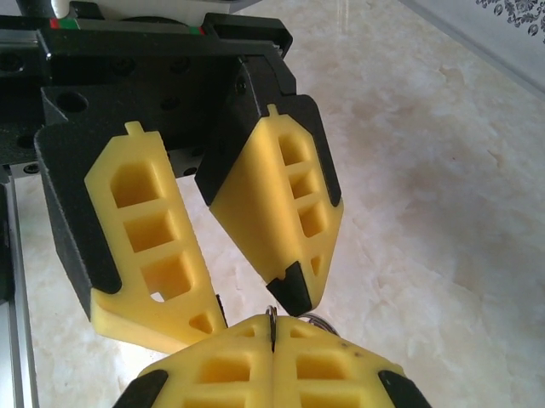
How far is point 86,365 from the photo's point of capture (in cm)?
35.5

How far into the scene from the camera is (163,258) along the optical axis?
0.081 m

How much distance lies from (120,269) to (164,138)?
6.3cm

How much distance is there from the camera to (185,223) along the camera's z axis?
0.085 meters

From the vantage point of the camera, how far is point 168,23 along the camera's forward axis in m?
0.109

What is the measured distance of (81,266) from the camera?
71mm

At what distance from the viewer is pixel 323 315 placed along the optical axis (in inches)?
13.73

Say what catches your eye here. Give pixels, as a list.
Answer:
- keyring [271, 317]

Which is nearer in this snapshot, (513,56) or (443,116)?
(443,116)

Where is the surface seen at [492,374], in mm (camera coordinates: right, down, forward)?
(202, 153, 304)

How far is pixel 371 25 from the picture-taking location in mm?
566

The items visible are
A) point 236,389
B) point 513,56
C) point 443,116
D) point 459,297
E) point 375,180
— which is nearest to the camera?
point 236,389

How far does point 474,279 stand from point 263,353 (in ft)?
1.150

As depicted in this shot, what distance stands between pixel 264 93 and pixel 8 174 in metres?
0.092

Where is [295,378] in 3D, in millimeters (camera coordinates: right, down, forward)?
(4, 32, 61)

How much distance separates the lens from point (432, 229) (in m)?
0.378

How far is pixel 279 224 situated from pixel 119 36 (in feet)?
0.225

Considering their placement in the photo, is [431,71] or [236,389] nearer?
[236,389]
